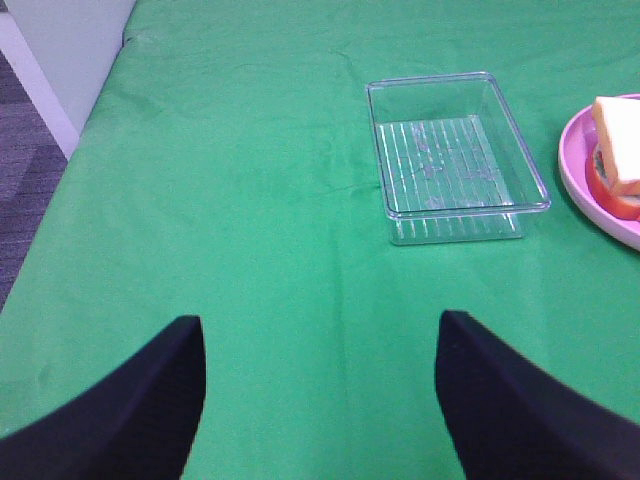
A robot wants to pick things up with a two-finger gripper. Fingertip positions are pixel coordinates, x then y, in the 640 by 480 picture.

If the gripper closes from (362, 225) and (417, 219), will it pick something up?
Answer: No

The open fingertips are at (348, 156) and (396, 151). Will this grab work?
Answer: Yes

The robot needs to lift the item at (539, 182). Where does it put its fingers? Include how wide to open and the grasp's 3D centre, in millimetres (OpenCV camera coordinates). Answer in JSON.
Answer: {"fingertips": [[473, 141], [522, 125]], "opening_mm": 58, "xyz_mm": [182, -86, 502]}

